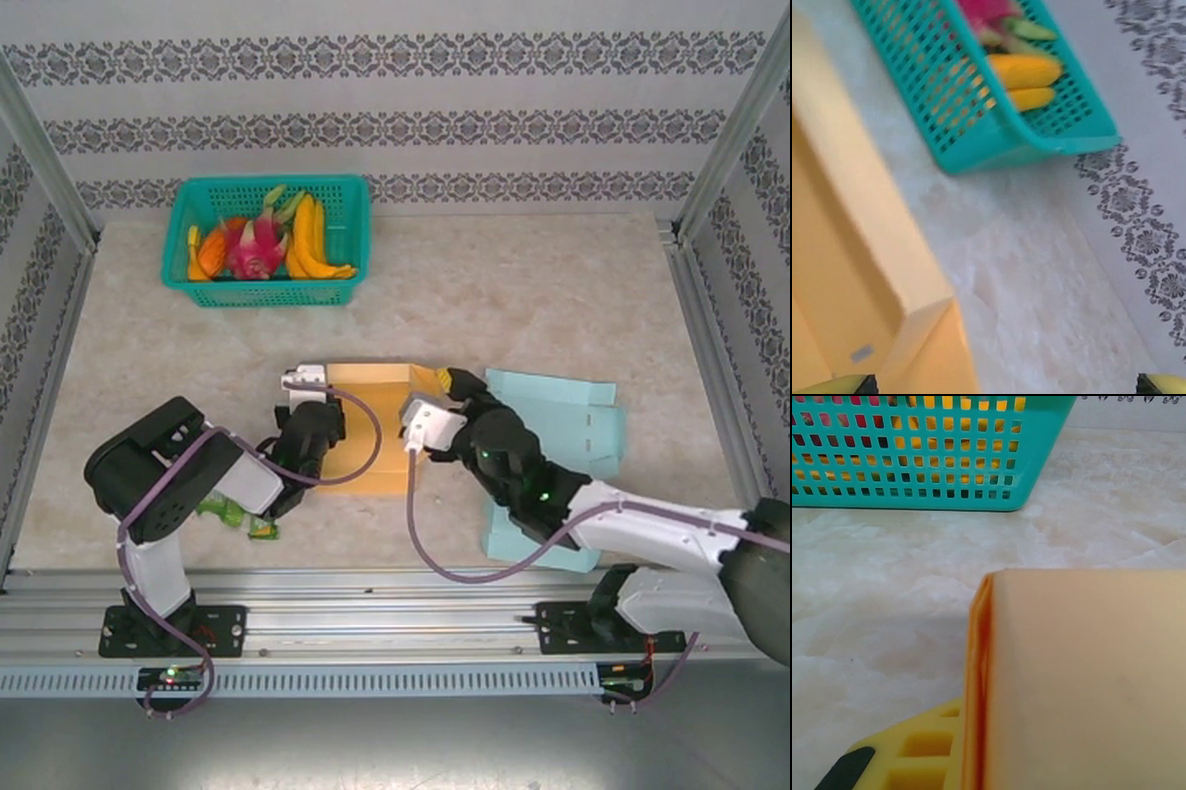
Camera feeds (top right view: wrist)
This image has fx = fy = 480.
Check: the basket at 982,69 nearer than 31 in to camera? yes
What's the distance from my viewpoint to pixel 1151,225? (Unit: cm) That's 56.3 cm.
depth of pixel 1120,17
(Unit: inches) Pixel 1120,17 sits about 21.9 in away.
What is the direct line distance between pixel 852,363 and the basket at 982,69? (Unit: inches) It comes to 8.9 in.
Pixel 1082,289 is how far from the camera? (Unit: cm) Around 52.9 cm.
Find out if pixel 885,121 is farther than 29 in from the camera no
